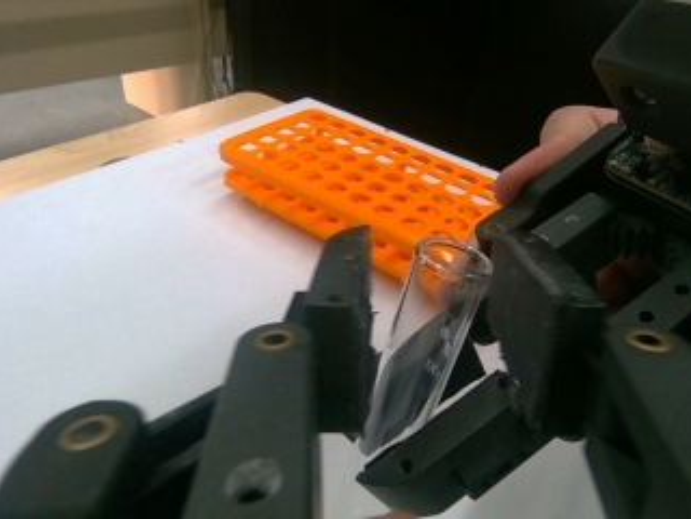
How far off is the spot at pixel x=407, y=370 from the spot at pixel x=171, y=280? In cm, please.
25.1 centimeters

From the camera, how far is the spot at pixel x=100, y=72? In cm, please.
156.8 centimeters

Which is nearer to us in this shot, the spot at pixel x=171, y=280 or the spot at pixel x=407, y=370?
the spot at pixel x=407, y=370

